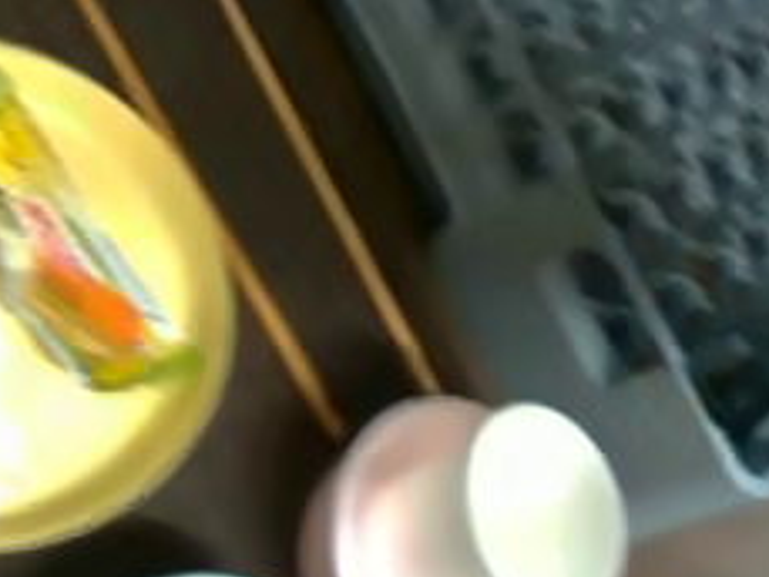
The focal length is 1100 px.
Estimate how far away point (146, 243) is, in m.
0.433
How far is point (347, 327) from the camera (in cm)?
48.2
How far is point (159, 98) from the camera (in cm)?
46.9
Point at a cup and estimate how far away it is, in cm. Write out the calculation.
Position in the image: (538, 508)
Edges: (371, 513), (626, 513)
Size in the image = 626 - 371 = 255 px
Physical size ≈ 10.0 cm
Depth = focal length × physical size / size in the image = 1100 × 10.0 / 255 = 43.1 cm
